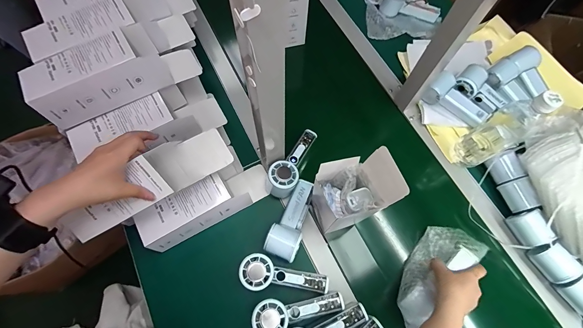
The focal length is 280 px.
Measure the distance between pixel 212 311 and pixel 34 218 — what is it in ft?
1.11

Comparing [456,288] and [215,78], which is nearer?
[456,288]

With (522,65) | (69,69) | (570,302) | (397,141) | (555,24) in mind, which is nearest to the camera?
(69,69)

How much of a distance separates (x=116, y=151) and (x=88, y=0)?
315mm

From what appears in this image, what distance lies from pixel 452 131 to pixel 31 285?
51.34 inches

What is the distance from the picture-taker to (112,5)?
1.569 feet

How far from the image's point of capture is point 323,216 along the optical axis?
1.797 feet

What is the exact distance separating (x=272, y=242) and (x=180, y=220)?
164 millimetres

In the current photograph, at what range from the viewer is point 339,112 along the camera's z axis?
88.3 centimetres

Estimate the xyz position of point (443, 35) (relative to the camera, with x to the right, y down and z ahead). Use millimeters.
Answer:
(250, -211, 458)

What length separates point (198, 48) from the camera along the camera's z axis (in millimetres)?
625

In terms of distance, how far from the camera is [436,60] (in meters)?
0.50

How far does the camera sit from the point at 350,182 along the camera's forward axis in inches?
16.74

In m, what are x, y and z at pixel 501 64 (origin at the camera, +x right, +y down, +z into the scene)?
(0.470, -0.224, 0.626)

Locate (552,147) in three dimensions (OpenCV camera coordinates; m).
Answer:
(0.472, -0.030, 0.506)

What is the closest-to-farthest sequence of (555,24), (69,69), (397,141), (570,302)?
(69,69), (570,302), (397,141), (555,24)

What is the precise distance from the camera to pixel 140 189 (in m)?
0.38

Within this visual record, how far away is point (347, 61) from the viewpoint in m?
0.78

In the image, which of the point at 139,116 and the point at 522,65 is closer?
the point at 139,116

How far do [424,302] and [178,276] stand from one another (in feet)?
1.46

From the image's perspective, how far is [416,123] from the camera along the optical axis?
25.34 inches

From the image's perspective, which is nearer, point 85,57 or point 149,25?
point 85,57

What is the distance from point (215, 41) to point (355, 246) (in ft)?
3.05
